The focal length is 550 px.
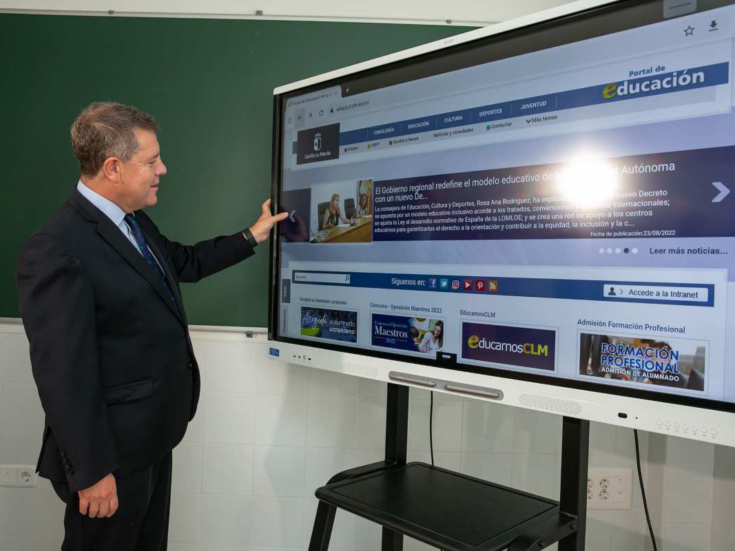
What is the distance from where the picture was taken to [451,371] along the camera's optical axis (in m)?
1.47

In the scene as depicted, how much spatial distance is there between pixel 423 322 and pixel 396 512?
502mm

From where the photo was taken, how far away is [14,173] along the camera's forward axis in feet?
7.89

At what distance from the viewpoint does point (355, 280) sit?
1.73 meters

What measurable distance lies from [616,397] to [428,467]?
27.7 inches

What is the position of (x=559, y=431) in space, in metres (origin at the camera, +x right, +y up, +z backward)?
(0.78, -0.63, -2.20)

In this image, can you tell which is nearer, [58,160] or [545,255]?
[545,255]

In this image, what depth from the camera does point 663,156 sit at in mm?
1126

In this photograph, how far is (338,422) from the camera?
233 cm

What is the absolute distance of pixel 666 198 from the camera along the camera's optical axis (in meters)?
1.12

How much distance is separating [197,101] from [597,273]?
1.85m

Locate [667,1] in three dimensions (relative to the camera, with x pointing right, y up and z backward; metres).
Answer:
(0.63, 0.58, -1.13)

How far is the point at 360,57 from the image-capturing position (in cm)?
229

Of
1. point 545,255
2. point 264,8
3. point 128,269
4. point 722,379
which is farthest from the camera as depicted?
point 264,8

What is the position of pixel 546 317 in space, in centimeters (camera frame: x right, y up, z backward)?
(43, -10, -129)

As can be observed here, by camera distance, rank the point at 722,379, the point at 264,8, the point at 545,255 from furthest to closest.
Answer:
the point at 264,8, the point at 545,255, the point at 722,379

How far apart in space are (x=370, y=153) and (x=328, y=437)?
1.26 meters

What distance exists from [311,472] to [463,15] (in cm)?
202

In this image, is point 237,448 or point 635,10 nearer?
point 635,10

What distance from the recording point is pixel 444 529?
120 cm

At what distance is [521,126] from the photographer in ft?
4.43

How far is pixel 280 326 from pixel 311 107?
780mm

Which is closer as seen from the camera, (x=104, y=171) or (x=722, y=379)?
(x=722, y=379)
